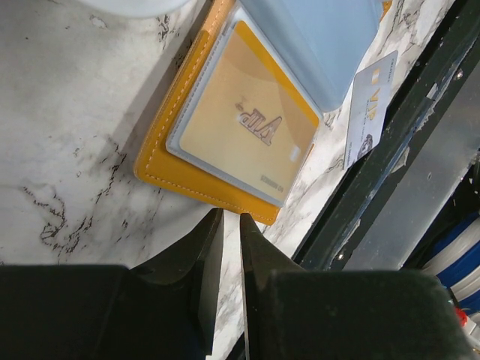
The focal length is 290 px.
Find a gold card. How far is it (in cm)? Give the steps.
Pixel: (249, 131)
Edges: (224, 180), (282, 70)
Size in pixels = √((282 − 224)² + (180 − 70)²) = 124 px
True size ≈ 5.7 cm
Depth = focal length × true size ÷ size in pixels = 290 × 5.7 ÷ 124 = 13.3 cm
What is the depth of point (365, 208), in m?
0.34
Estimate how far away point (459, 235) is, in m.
0.87
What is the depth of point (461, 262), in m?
0.85
